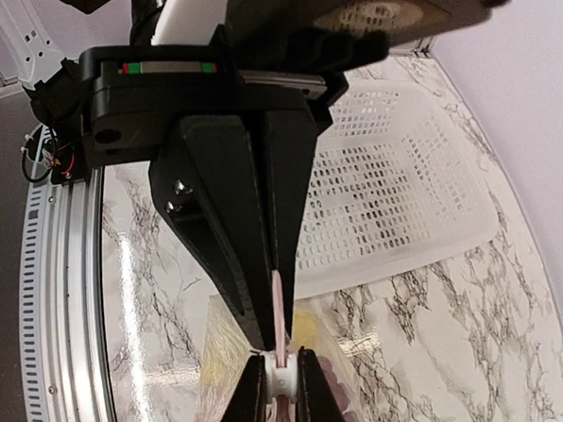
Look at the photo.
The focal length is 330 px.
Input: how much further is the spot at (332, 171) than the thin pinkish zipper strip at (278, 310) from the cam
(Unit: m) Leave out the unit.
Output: 0.384
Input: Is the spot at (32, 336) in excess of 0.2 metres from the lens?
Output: yes
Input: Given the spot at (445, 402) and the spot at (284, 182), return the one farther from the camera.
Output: spot at (445, 402)
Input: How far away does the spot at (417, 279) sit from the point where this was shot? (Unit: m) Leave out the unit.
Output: 0.425
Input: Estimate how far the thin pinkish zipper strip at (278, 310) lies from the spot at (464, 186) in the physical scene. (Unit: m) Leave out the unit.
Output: 0.397
